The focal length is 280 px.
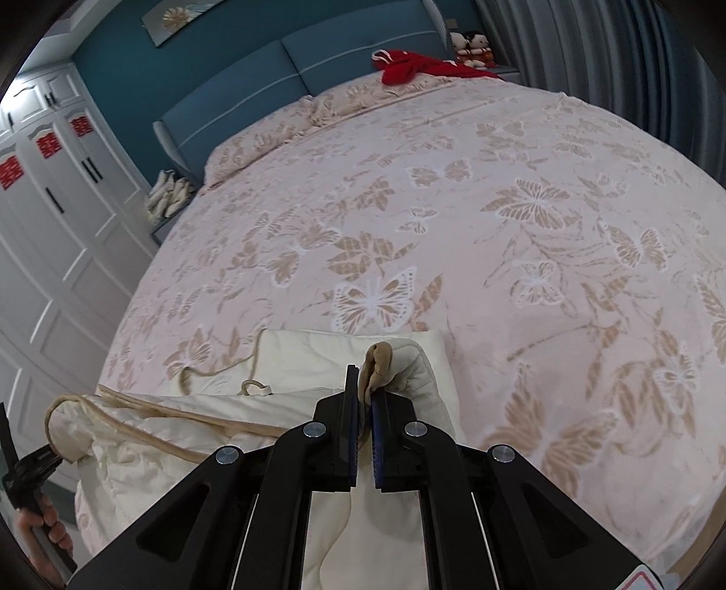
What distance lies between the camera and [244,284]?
1.581 ft

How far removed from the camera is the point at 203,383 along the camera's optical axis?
34.7 cm

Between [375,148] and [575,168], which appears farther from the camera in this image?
[375,148]

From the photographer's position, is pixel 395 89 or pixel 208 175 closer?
pixel 395 89

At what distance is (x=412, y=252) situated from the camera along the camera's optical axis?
1.194 feet

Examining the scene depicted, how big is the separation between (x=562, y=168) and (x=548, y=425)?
1.452ft

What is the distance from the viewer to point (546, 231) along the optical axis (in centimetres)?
30.1

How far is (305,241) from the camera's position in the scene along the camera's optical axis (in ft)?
1.595

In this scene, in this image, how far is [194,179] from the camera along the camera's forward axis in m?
1.498

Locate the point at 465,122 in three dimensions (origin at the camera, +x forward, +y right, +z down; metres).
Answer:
(0.625, 0.280, -0.510)

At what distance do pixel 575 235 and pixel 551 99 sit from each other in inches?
31.06

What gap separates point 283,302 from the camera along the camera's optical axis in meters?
0.403

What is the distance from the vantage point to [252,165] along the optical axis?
3.841 feet

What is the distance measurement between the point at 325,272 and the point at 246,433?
25.5 centimetres

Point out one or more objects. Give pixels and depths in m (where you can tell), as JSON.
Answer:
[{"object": "coat", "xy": [204, 431]}, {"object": "red garment", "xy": [418, 66], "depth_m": 1.001}, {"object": "blue headboard", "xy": [295, 77], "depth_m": 1.215}]

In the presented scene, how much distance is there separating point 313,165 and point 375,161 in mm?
245

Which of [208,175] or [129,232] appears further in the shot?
[129,232]

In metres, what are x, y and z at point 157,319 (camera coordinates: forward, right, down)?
(0.563, -0.517, 0.035)
